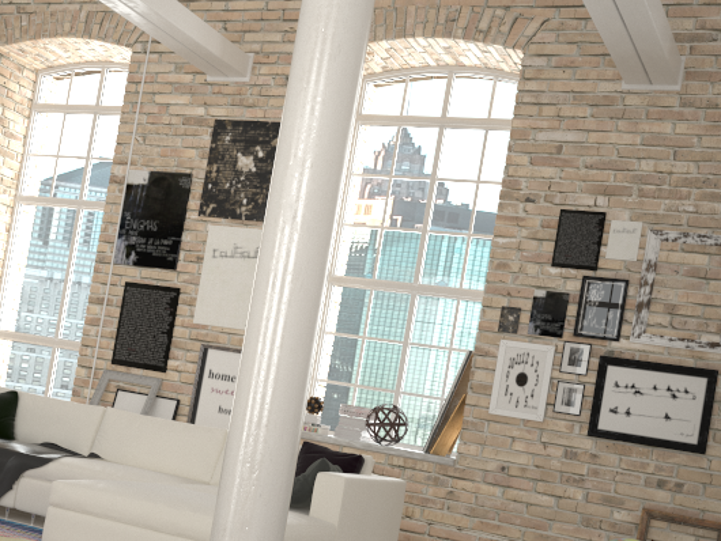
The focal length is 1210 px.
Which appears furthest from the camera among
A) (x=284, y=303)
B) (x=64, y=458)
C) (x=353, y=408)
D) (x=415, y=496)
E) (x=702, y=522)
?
(x=353, y=408)

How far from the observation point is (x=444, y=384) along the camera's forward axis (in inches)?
369

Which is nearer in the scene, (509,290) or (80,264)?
(509,290)

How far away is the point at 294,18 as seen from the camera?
376 inches

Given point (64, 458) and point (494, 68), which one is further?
point (494, 68)

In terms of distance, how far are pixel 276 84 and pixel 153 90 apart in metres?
1.11

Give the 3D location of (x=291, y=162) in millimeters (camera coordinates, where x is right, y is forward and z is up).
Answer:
(-226, 3986, 350)

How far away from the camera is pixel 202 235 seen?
31.2ft

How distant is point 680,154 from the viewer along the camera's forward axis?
8391 mm

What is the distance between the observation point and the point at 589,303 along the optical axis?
8.40 metres

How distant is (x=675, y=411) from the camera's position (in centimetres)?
810

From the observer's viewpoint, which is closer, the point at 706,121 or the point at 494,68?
the point at 706,121

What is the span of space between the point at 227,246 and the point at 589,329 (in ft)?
9.07

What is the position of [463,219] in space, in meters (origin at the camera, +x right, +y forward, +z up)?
(0.76, 9.55, 0.38)

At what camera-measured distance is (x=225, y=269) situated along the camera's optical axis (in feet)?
30.7

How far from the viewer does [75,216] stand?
10783 mm

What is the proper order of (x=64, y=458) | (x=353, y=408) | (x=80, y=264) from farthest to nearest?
(x=80, y=264) → (x=353, y=408) → (x=64, y=458)

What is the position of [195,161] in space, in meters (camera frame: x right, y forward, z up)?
(-1.31, 9.65, 0.87)

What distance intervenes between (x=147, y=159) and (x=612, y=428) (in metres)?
4.17

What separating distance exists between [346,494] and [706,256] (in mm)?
3060

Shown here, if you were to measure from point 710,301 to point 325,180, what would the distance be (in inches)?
189

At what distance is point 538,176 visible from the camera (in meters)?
8.69

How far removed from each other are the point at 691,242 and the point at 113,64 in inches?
209
